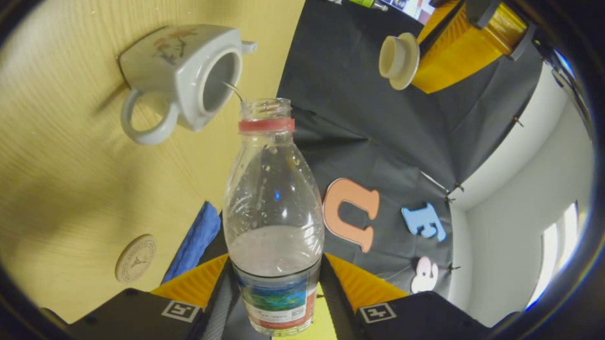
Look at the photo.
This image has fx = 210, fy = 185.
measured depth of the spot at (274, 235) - 0.10 m
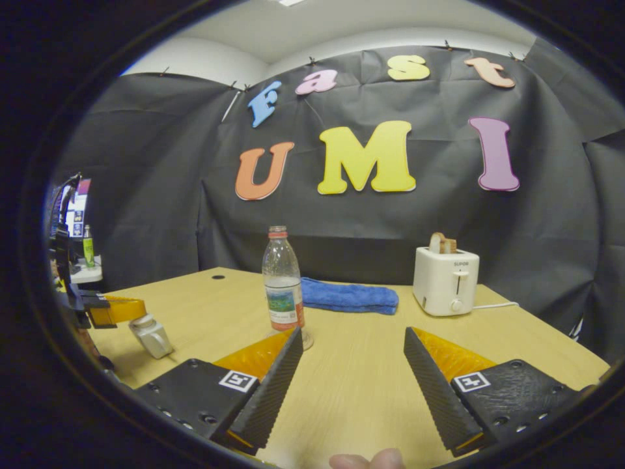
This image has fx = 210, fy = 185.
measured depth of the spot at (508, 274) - 0.49 m
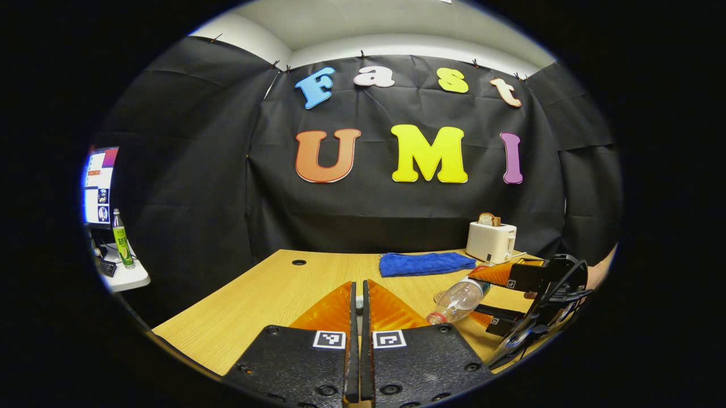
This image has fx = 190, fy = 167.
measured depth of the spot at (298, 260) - 0.58 m
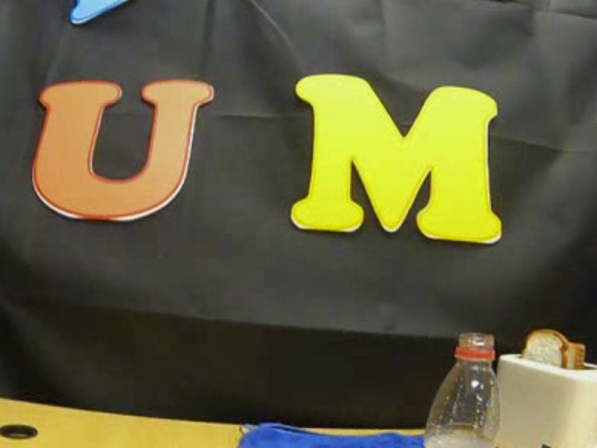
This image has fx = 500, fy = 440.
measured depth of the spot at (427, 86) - 0.76 m
